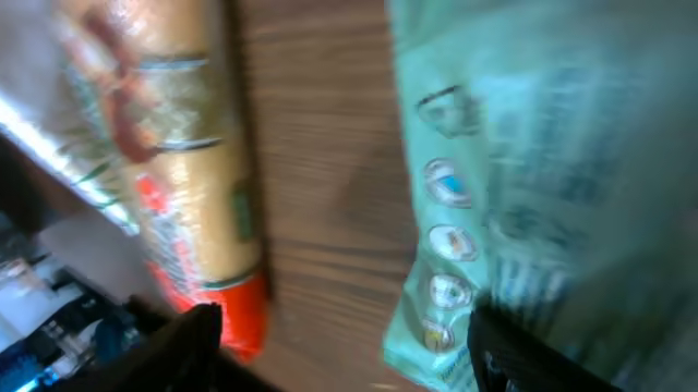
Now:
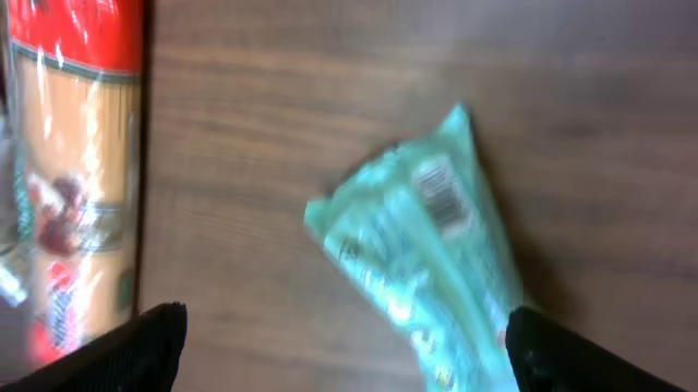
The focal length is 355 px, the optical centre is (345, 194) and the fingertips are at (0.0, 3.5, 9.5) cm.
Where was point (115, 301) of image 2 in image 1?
[233, 228]
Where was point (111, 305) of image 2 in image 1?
[230, 235]
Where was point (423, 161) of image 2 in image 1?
out of view
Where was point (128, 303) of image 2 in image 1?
[251, 235]
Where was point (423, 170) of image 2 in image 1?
out of view
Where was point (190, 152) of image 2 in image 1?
out of view
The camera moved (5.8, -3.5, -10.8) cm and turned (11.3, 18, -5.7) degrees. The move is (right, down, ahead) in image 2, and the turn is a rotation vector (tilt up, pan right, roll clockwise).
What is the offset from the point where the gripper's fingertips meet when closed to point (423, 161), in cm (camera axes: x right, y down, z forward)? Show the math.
Match in image 1: out of view, so can't triangulate
Depth by eye ≈ 14.7 cm
Right of the camera = (x − centre x) × depth ÷ focal length = (423 − 345) × 14.7 ÷ 355 = 3.2 cm
Down from the camera = (y − centre y) × depth ÷ focal length = (161 − 194) × 14.7 ÷ 355 = -1.4 cm
From the fingertips = (right, down, depth) − fingertips = (3.2, -1.4, 14.7) − (0.0, 3.5, 9.5) = (3.2, -4.9, 5.2) cm
Between the fingers? no
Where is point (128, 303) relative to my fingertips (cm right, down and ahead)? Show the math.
Match in image 1: (251, 235)
Lens distortion: small, but the shift is too small to rely on once the turn is undone
Depth by eye ≈ 24.3 cm
Right of the camera ≈ -15.1 cm
Down from the camera ≈ 7.5 cm
From the fingertips = (right, down, depth) − fingertips = (-15.1, 7.5, 24.3) − (0.0, 3.5, 9.5) = (-15.1, 4.0, 14.8) cm
Between the fingers? no
